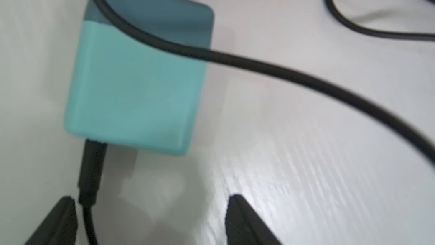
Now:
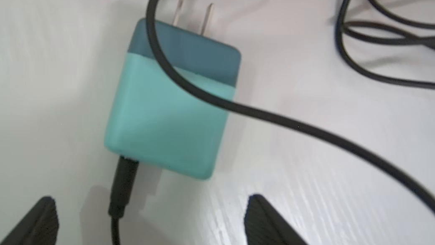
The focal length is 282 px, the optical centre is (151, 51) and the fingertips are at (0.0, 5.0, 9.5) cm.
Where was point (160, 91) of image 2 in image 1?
[122, 59]
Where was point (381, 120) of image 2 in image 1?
[375, 79]
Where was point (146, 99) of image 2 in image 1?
[107, 71]
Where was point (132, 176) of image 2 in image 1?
[101, 160]
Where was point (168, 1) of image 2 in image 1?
out of view
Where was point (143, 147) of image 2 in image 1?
[108, 126]
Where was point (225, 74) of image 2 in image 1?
[196, 37]
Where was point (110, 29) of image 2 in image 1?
out of view
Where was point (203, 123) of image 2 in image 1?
[175, 90]
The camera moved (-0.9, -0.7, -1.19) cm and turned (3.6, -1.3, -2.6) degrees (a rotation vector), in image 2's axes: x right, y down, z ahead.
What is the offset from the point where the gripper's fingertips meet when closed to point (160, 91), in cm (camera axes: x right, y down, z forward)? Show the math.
In image 1: (122, 59)
Lens distortion: small
Corrected for the turn = (122, 59) rotated by (-3.6, 1.3, 2.6) degrees = (128, 76)
Parallax in x = 128 - 160 = -32 px
Pixels from centre = 128 - 151 = -23 px
Depth = (focal length * move right - pixels from centre * move ahead) / parallax = (282 * (-0.9) - (-23) * (-1.19)) / (-32) = (-253.8 - 27.37) / (-32) = -281.17 / (-32) = 8.8 cm
Right of the camera = (x - centre x) * depth / focal length = (160 - 151) * 8.8 / 282 = 0.3 cm
Down from the camera = (y - centre y) * depth / focal length = (91 - 51) * 8.8 / 282 = 1.2 cm
Offset = (right, down, depth) - fingertips = (0.3, 1.2, 8.8) - (0.0, 5.0, 9.5) = (0.3, -3.8, -0.7) cm
Is that point where the fingertips would close? no
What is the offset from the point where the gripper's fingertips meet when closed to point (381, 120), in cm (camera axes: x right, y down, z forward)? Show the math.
In image 1: (375, 79)
Lens distortion: small, but non-square pixels can throw off triangulation
Estimated depth ≈ 13.0 cm
Right of the camera ≈ 10.6 cm
Down from the camera ≈ 3.0 cm
Offset = (right, down, depth) - fingertips = (10.6, 3.0, 13.0) - (0.0, 5.0, 9.5) = (10.6, -2.0, 3.5) cm
Is that point where the fingertips would close? no
